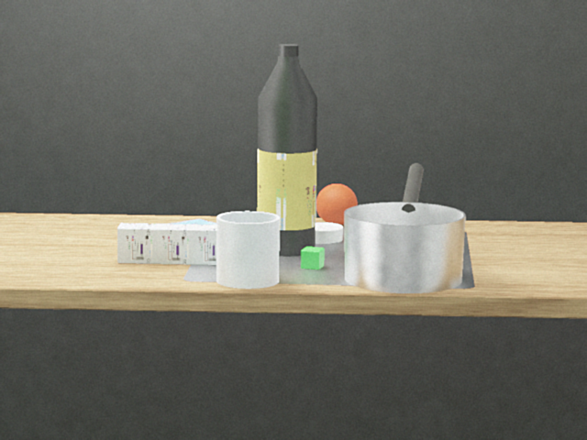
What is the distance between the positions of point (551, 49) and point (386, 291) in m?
0.879

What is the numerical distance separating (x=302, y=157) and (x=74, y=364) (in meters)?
0.857

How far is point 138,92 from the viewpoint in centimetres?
317.1

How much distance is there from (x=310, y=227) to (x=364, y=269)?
232mm

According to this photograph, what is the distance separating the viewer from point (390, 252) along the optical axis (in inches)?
94.98

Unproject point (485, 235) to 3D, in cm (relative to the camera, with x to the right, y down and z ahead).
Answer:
(30.5, 2.4, 281.3)

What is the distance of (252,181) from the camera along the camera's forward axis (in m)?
3.197

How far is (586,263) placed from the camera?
103.16 inches

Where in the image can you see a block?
(312, 258)

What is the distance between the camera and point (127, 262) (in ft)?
8.469

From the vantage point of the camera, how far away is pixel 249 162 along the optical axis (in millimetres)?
3191

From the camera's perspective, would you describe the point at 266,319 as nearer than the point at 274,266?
No

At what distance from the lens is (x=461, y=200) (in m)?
3.194

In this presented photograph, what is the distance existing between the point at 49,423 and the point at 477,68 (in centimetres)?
102.5

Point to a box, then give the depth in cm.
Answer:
(167,244), 257.4 cm

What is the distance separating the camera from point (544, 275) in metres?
2.541

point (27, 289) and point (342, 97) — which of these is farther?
point (342, 97)

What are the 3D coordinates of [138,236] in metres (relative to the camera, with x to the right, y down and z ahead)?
(-0.226, 0.023, 2.573)

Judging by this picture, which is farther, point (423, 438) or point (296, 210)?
point (423, 438)
